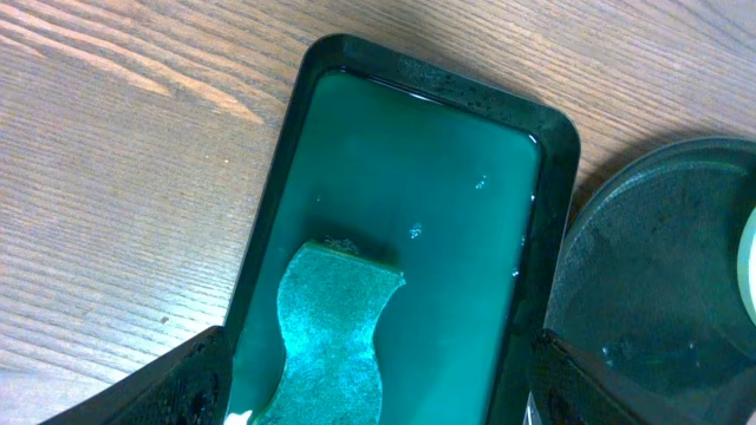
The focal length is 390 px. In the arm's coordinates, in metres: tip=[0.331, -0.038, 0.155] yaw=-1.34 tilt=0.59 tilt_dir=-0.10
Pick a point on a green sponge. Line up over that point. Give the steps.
Green sponge: pixel (337, 288)
Going straight down, the gripper lands at: (330, 291)
Gap right in the picture ≈ 0.005 m
Gap up in the picture ≈ 0.002 m
Picture right, in the arm's axes = (cos(yaw), sin(yaw)) = (cos(-1.34), sin(-1.34)) = (0.229, -0.973)
Picture up, in the arm's axes = (-sin(yaw), cos(yaw)) = (0.973, 0.229)
Move = gap right × picture right + gap up × picture up = 0.005 × (0.229, -0.973) + 0.002 × (0.973, 0.229) = (0.003, -0.004) m
New position = tip + move = (0.331, -0.038) + (0.003, -0.004) = (0.334, -0.042) m
Length of the move = √(0.003² + (-0.004)²) = 0.005 m
Lined up before moving (within 0.02 m)? 0.005 < 0.02, so yes
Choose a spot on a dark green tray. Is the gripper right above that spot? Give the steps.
Dark green tray: pixel (455, 96)
Going straight down, the gripper lands at: (330, 291)
Gap right in the picture ≈ 0.083 m
Gap up in the picture ≈ 0.129 m
Picture right, in the arm's axes = (cos(yaw), sin(yaw)) = (cos(-1.34), sin(-1.34)) = (0.229, -0.973)
Picture up, in the arm's axes = (-sin(yaw), cos(yaw)) = (0.973, 0.229)
Move = gap right × picture right + gap up × picture up = 0.083 × (0.229, -0.973) + 0.129 × (0.973, 0.229) = (0.145, -0.051) m
New position = tip + move = (0.331, -0.038) + (0.145, -0.051) = (0.476, -0.089) m
Length of the move = √(0.145² + (-0.051)²) = 0.154 m
Lined up (within 0.02 m)? 0.154 ≥ 0.02, so no
